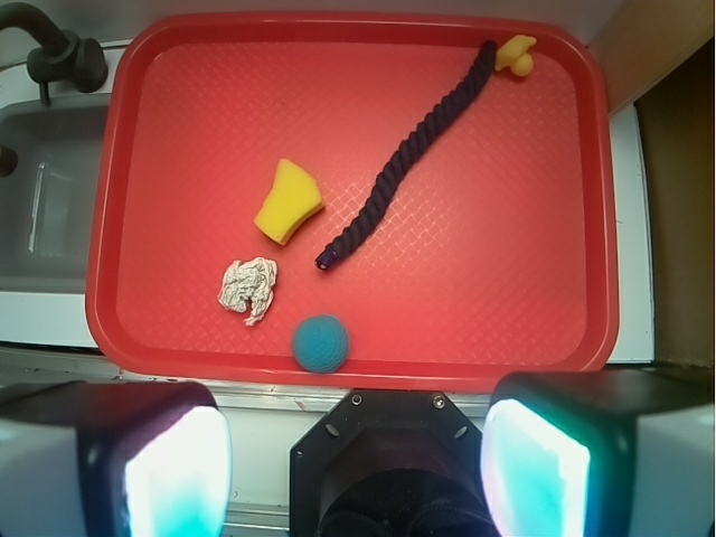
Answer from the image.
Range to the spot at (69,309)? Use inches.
12.2 inches
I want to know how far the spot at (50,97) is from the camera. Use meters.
0.329 meters
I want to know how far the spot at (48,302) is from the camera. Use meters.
0.311 meters
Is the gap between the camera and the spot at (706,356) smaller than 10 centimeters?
Nope
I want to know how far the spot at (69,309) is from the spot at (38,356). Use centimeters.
5.2 centimeters
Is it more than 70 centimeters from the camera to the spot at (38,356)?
Nope
